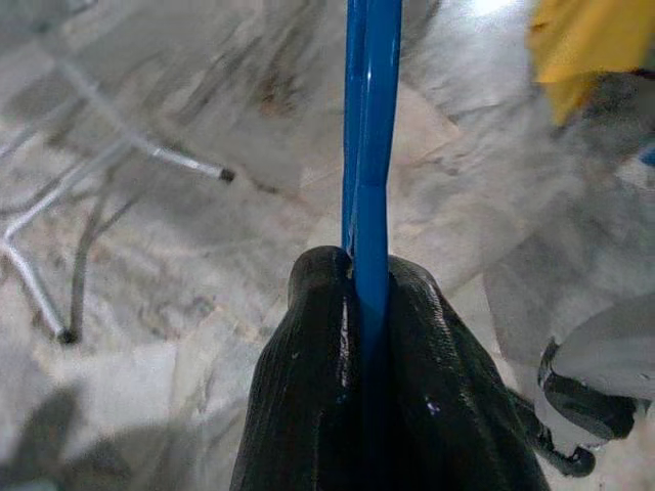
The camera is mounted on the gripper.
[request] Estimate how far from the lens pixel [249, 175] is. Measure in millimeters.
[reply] 1021 mm
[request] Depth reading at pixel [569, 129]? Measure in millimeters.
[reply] 1054 mm
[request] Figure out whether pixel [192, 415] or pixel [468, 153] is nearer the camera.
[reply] pixel [192, 415]
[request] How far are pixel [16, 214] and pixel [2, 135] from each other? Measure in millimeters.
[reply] 294 mm
